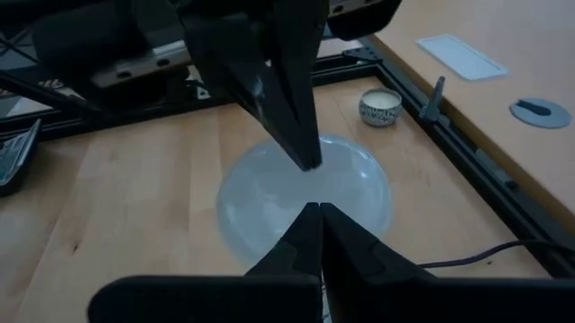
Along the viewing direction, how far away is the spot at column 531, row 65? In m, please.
I'd estimate 0.512 m.
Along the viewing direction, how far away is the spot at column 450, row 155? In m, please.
I'd estimate 0.375 m.
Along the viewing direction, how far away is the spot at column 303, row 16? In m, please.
I'd estimate 0.149 m.
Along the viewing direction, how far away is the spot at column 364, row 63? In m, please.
I'd estimate 0.538 m.
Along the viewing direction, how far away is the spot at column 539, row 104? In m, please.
I'd estimate 0.435 m.
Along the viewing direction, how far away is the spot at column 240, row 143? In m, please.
I'd estimate 0.440 m.
